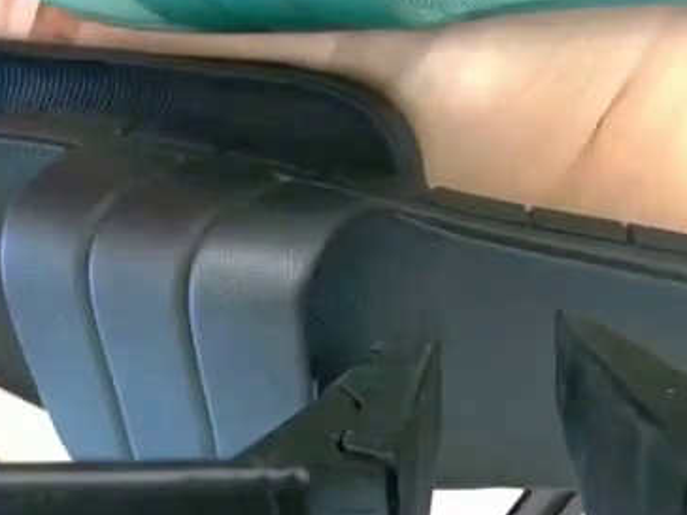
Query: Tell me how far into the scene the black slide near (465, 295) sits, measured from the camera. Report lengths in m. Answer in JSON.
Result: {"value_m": 0.15}
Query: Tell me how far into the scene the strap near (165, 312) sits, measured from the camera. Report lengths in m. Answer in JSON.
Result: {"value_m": 0.14}
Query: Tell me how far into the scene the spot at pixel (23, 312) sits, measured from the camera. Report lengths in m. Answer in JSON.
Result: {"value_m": 0.15}
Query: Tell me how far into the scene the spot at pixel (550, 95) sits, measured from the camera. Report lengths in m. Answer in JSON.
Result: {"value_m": 0.18}
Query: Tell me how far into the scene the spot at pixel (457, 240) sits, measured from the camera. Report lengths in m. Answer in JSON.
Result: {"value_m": 0.14}
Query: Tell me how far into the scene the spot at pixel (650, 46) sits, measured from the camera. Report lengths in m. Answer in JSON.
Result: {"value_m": 0.17}
